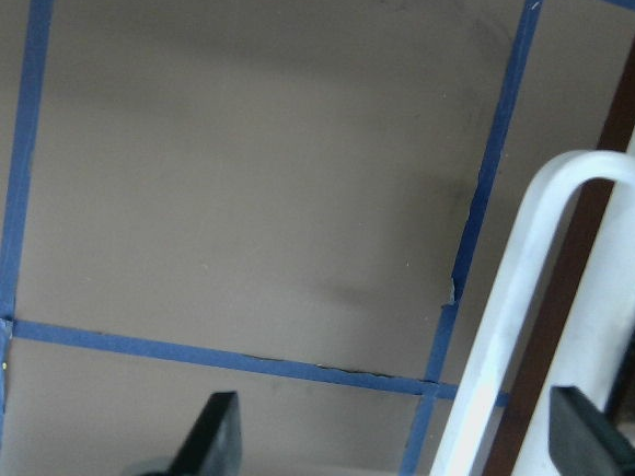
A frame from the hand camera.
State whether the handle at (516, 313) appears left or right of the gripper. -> right
